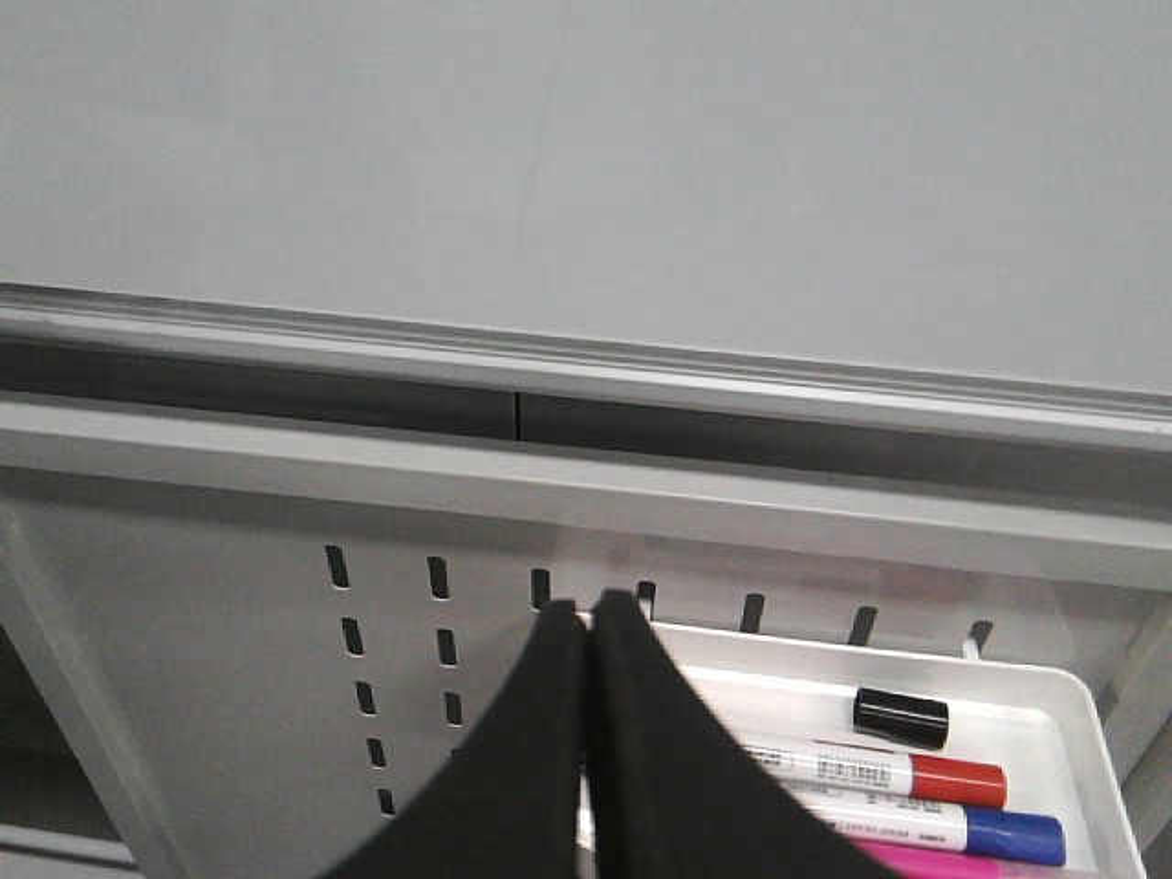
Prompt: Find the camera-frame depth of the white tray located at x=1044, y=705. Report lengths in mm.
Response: Roughly 343 mm from the viewpoint.

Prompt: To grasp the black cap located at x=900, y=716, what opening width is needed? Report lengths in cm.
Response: Looks like 1.8 cm.

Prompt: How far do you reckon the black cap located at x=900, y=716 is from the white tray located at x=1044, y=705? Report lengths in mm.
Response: Close to 56 mm.

